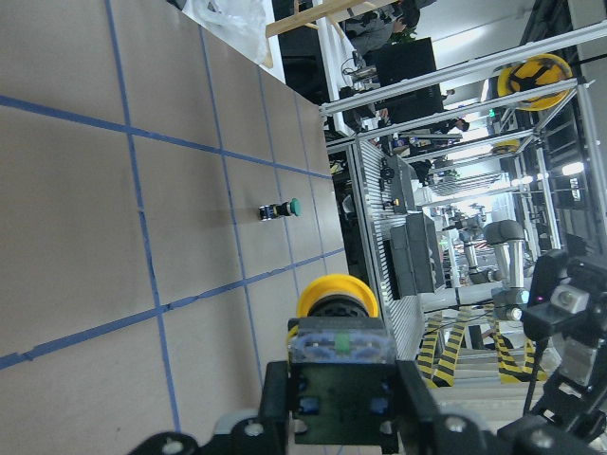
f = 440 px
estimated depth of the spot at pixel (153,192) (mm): 600
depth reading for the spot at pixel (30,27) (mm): 461
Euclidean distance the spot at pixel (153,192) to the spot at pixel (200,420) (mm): 320
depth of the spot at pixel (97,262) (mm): 489
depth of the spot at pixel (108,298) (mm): 494
